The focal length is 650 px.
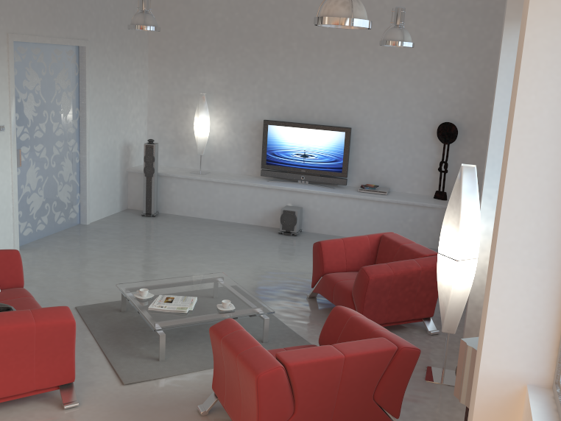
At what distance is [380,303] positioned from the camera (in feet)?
19.7

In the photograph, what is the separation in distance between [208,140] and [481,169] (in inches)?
169

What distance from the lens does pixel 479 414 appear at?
2.80 m

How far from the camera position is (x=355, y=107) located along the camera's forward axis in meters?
9.78

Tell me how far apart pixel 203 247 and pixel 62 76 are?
114 inches

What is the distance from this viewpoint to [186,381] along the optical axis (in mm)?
5087

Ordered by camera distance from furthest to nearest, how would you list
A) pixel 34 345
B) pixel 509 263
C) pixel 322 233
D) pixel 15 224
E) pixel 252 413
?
1. pixel 322 233
2. pixel 15 224
3. pixel 34 345
4. pixel 252 413
5. pixel 509 263

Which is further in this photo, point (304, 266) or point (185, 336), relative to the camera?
point (304, 266)

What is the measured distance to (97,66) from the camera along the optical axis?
9.24 meters

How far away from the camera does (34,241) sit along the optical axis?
334 inches

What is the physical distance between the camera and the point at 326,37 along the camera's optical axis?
9.70 m

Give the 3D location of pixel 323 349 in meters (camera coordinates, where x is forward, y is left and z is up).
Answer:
(4.04, -0.27, -0.87)

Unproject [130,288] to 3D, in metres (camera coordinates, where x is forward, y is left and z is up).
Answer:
(6.17, 1.39, -0.73)

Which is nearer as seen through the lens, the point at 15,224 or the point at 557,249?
the point at 557,249

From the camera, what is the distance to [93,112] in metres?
9.29

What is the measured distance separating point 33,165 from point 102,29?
2.26m

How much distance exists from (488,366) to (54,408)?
3171 millimetres

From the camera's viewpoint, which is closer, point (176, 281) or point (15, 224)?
point (176, 281)

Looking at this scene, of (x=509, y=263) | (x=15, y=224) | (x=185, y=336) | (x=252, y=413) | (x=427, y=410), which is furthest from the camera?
(x=15, y=224)

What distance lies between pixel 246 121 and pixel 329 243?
4133 mm

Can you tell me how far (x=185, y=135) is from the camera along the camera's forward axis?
10.7m

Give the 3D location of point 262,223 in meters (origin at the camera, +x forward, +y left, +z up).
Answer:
(9.94, 0.27, -0.20)

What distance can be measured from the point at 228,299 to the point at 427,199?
14.3 feet
